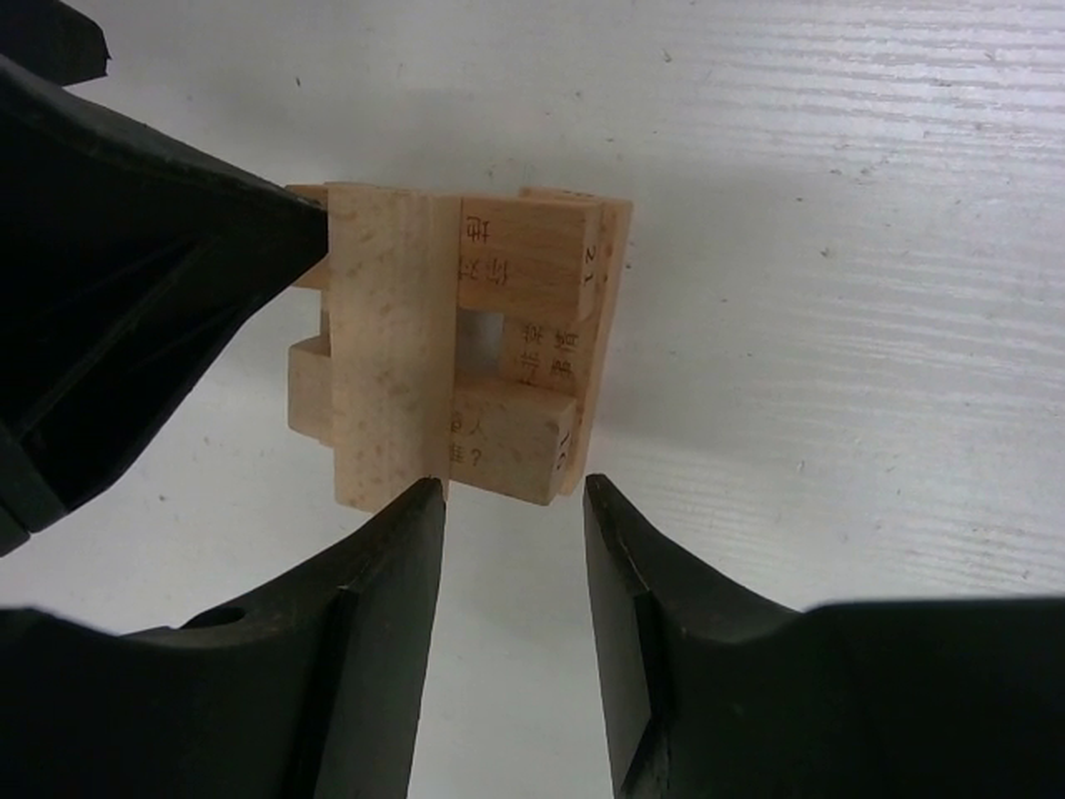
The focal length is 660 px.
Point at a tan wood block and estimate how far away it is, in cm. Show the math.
Location: (308, 357)
Edge pixels: (310, 340), (310, 436)
Span in pixels = 436 - 340 = 96 px
Actual span ≈ 2.5 cm
Distance = focal length · actual span / span in pixels = 660 · 2.5 / 96 = 17.2 cm
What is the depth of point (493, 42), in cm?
15.5
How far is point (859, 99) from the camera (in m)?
0.135
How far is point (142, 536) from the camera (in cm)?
25.5
